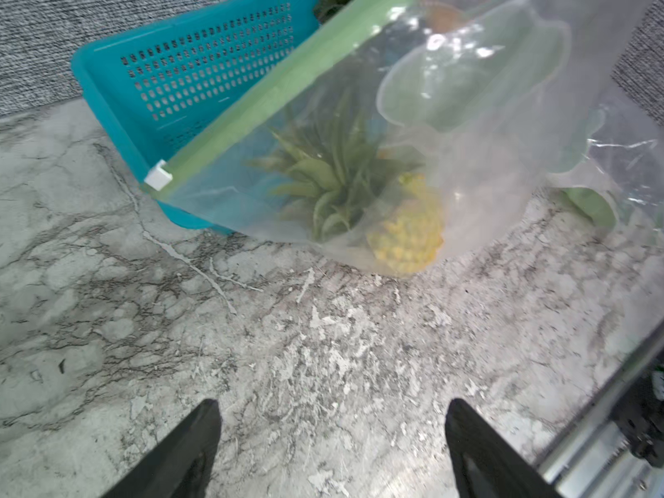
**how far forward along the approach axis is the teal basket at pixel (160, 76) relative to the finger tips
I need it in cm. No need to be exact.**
37 cm

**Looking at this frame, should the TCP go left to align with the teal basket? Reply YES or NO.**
YES

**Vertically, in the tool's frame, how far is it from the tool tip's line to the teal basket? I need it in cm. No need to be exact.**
Up 12 cm

